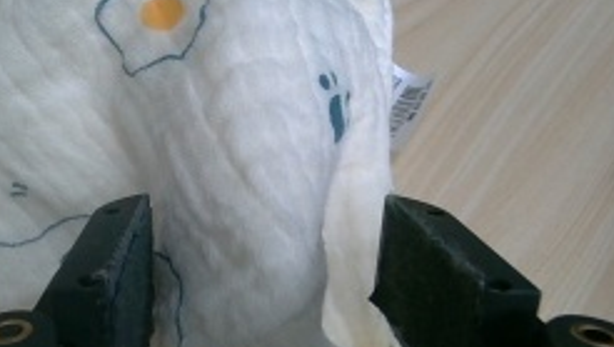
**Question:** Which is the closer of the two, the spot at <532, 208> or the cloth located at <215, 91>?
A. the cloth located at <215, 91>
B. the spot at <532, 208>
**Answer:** A. the cloth located at <215, 91>

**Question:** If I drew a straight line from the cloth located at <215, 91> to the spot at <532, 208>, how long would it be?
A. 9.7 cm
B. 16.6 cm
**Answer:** B. 16.6 cm

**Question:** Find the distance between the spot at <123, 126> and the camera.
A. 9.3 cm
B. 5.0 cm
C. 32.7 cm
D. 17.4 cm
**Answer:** A. 9.3 cm

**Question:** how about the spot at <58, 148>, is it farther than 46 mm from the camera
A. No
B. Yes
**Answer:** B. Yes

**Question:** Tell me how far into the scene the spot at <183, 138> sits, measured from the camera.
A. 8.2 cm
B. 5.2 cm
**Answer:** A. 8.2 cm

